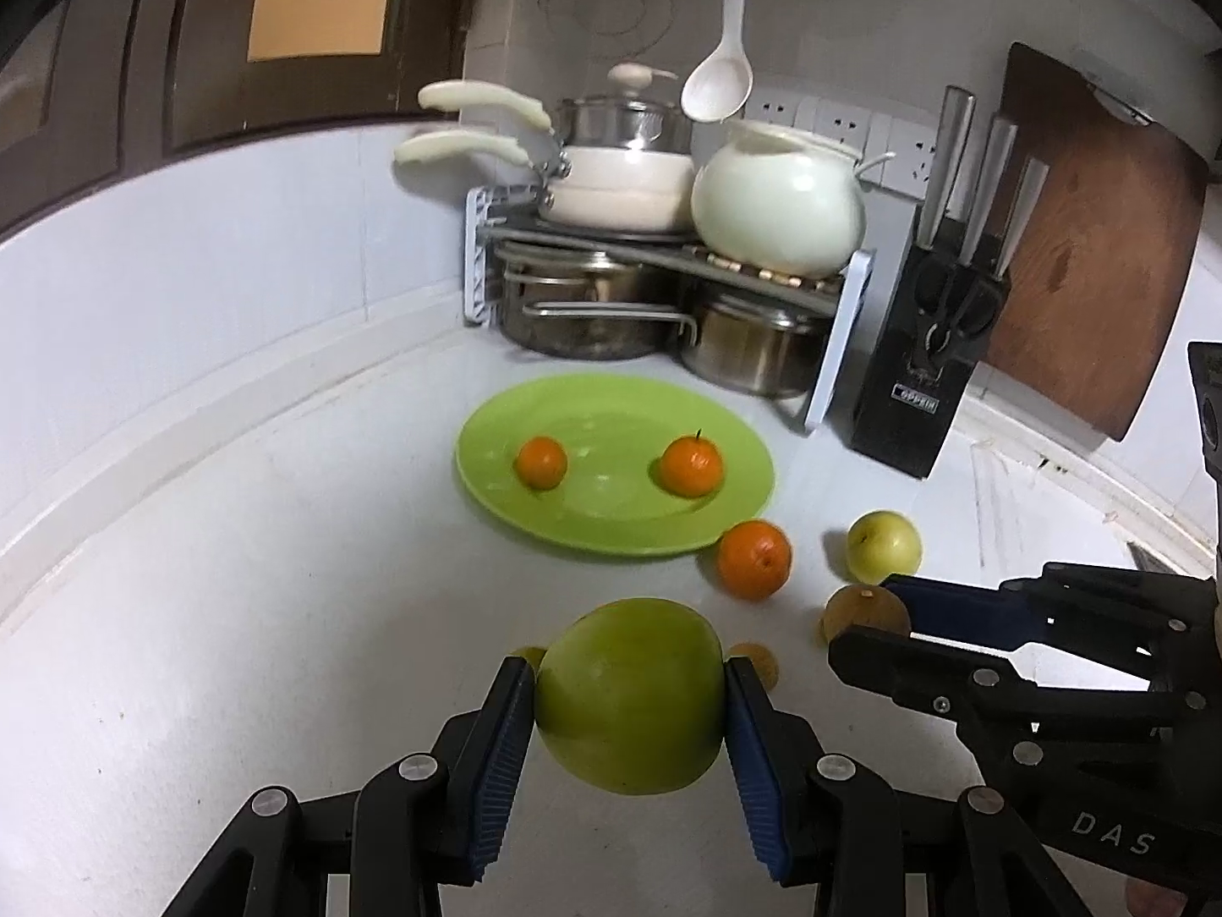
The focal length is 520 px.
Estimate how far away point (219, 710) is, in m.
0.189
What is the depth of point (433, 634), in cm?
24.8
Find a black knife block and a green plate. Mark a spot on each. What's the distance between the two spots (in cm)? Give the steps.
Black knife block: pixel (906, 403), depth: about 39.4 cm
Green plate: pixel (611, 422), depth: about 41.1 cm
Offset across the image: about 25.6 cm
Depth offset = 41.1 - 39.4 = 1.7 cm
Distance = sqrt(offset across the image^2 + depth offset^2) = sqrt(25.6^2 + 1.7^2) = 25.7 cm
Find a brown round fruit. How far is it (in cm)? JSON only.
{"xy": [859, 606], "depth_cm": 14.5}
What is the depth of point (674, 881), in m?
0.171
